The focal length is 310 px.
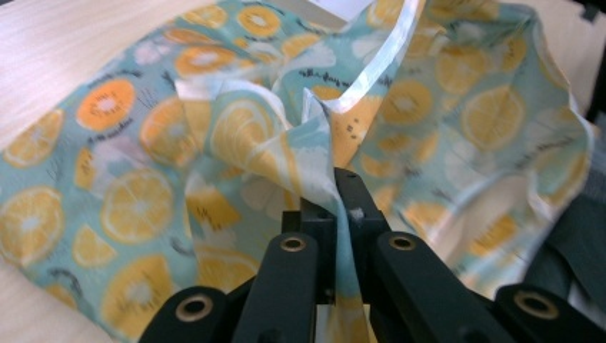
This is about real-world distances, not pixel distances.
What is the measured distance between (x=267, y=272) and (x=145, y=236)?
7.05 inches

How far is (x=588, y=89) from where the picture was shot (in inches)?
15.24

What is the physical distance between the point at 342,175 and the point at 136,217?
0.168 metres

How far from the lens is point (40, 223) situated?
20.7 centimetres

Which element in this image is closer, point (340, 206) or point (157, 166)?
point (340, 206)

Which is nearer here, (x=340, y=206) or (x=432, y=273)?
(x=432, y=273)

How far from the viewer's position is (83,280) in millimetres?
195

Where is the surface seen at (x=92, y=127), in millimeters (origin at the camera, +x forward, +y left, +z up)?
(226, 155, 32)

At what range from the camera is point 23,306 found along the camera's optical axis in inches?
7.84

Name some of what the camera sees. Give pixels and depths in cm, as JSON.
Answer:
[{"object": "cloth", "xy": [143, 143], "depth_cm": 22.7}]

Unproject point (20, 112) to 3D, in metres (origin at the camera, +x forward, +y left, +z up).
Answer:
(0.285, 0.261, 0.055)

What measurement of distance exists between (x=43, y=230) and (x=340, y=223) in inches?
8.75

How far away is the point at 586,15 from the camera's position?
0.489m

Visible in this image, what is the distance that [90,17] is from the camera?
0.371m

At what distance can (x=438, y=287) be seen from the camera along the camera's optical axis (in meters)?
0.056

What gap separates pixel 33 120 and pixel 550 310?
37.4 cm

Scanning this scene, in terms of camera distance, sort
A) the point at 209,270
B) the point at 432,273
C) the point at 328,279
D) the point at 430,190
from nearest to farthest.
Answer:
the point at 432,273 → the point at 328,279 → the point at 209,270 → the point at 430,190

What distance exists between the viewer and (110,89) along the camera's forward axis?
0.241 metres
